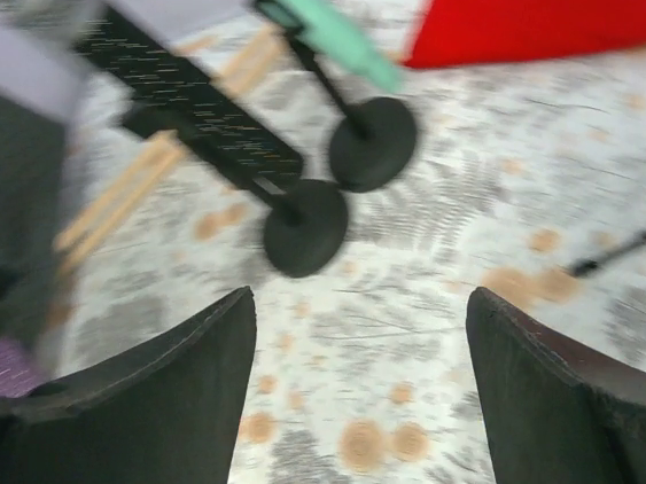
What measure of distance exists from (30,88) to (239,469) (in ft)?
2.54

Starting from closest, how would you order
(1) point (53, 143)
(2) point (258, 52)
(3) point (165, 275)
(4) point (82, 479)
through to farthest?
(4) point (82, 479)
(3) point (165, 275)
(2) point (258, 52)
(1) point (53, 143)

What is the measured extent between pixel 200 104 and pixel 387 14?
37.2cm

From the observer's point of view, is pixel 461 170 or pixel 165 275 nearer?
pixel 461 170

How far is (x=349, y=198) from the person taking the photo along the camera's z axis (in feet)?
1.70

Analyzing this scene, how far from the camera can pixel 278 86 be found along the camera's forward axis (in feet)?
2.14

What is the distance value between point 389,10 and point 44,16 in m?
0.44

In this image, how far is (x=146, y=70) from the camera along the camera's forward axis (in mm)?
305

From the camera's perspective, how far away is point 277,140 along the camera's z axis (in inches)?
15.00

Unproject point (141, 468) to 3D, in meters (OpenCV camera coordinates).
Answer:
(-0.028, 0.035, 0.078)

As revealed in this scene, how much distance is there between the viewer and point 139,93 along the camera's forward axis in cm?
31.8

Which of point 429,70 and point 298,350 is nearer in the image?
point 298,350

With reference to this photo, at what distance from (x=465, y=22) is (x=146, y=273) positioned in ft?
1.55

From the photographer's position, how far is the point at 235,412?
130 mm

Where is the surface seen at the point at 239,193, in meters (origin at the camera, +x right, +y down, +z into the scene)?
(-0.099, -0.059, 0.606)

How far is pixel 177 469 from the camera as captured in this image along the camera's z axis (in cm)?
9.2

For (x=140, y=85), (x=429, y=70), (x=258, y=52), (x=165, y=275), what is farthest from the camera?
(x=258, y=52)

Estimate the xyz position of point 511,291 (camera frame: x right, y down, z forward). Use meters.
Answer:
(0.154, 0.041, 0.395)

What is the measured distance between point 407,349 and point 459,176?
0.557 ft

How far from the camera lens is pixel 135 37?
294 millimetres

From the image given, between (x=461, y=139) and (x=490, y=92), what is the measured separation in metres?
0.06

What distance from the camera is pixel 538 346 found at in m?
0.09
